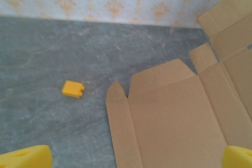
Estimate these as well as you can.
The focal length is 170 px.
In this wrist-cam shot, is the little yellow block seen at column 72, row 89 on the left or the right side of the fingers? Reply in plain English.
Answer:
The lateral correction needed for the little yellow block seen at column 72, row 89 is to the left.
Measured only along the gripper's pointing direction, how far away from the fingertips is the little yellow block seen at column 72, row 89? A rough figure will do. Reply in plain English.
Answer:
In the pointing direction, the distance still to close between the jaws and the little yellow block seen at column 72, row 89 is 284 mm.
